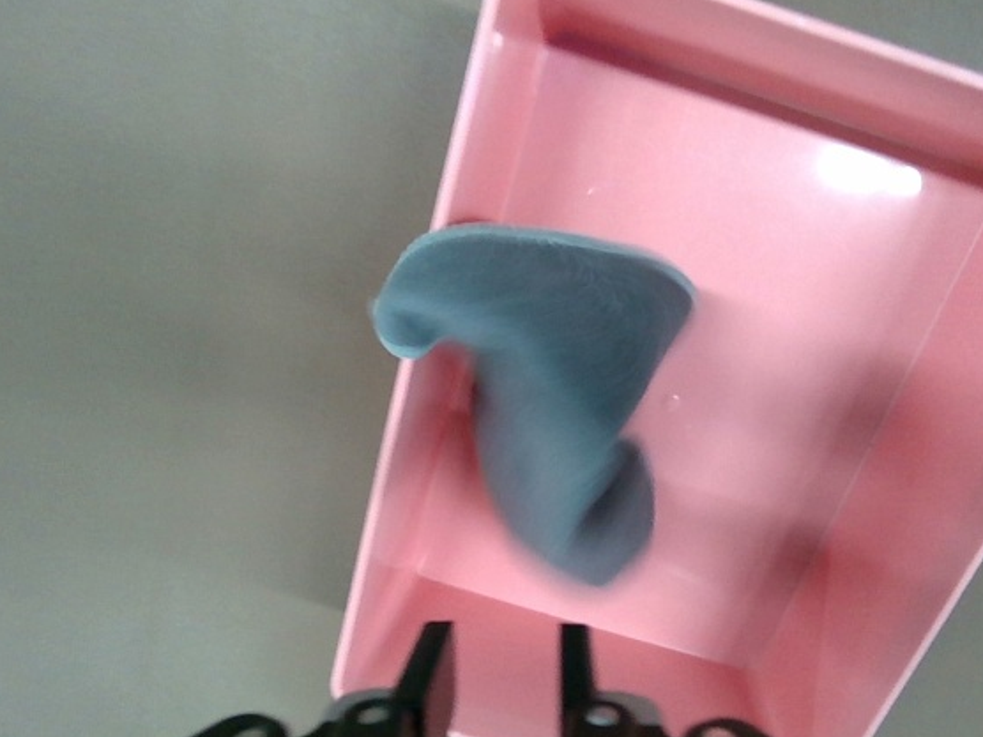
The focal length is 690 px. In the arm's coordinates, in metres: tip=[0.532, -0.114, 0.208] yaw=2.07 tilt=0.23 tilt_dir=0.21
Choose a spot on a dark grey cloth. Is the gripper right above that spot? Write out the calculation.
Dark grey cloth: pixel (550, 396)
Going straight down, the gripper lands at: (548, 433)
Offset right in the image ≈ 0.001 m
Offset up in the image ≈ 0.019 m
Image right, in the arm's axes = (cos(yaw), sin(yaw)) = (cos(2.07), sin(2.07)) = (-0.479, 0.878)
Image up, in the arm's axes = (-sin(yaw), cos(yaw)) = (-0.878, -0.479)
Move = offset right × image right + offset up × image up = 0.001 × (-0.479, 0.878) + 0.019 × (-0.878, -0.479) = (-0.017, -0.008) m
Goal = tip + move = (0.532, -0.114) + (-0.017, -0.008) = (0.515, -0.122) m
Distance to move = √((-0.017)² + (-0.008)²) = 0.019 m
Lined up (within 0.02 m)? 0.019 < 0.02, so yes
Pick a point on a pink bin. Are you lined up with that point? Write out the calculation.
Pink bin: pixel (948, 396)
Going straight down, the gripper lands at: (548, 433)
Offset right in the image ≈ 0.182 m
Offset up in the image ≈ 0.015 m
Image right, in the arm's axes = (cos(yaw), sin(yaw)) = (cos(2.07), sin(2.07)) = (-0.479, 0.878)
Image up, in the arm's axes = (-sin(yaw), cos(yaw)) = (-0.878, -0.479)
Move = offset right × image right + offset up × image up = 0.182 × (-0.479, 0.878) + 0.015 × (-0.878, -0.479) = (-0.100, 0.153) m
Goal = tip + move = (0.532, -0.114) + (-0.100, 0.153) = (0.432, 0.039) m
Distance to move = √((-0.100)² + 0.153²) = 0.183 m
Lined up (within 0.02 m)? 0.183 ≥ 0.02, so no
